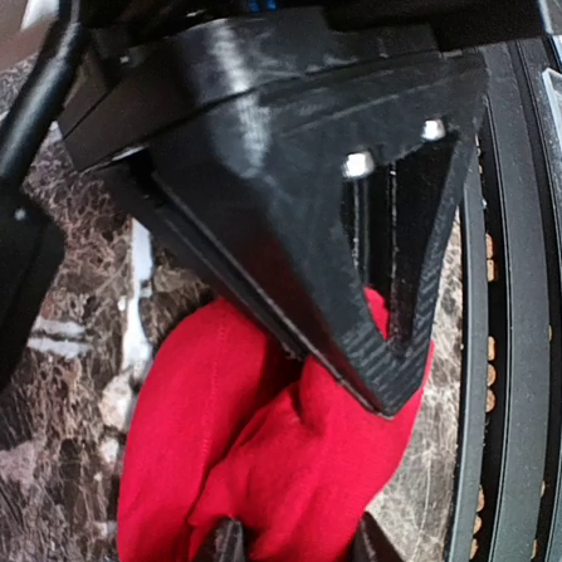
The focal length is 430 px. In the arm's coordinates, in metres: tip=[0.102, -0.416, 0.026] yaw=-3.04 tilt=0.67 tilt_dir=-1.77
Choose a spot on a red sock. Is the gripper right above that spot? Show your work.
Red sock: at (213, 380)
Where the gripper would land: (294, 528)
Gap right in the image ≈ -0.018 m
Gap up in the image ≈ 0.035 m
Image right, in the arm's axes = (cos(yaw), sin(yaw)) = (cos(-3.04), sin(-3.04)) = (-0.995, -0.101)
Image up, in the arm's axes = (-sin(yaw), cos(yaw)) = (0.101, -0.995)
Move = gap right * image right + gap up * image up = -0.018 * (-0.995, -0.101) + 0.035 * (0.101, -0.995) = (0.021, -0.033) m
Goal = tip + move = (0.102, -0.416) + (0.021, -0.033) = (0.123, -0.449) m
Length of the move = sqrt(0.021^2 + (-0.033)^2) = 0.039 m
Lined up (within 0.02 m)? 0.039 >= 0.02, so no
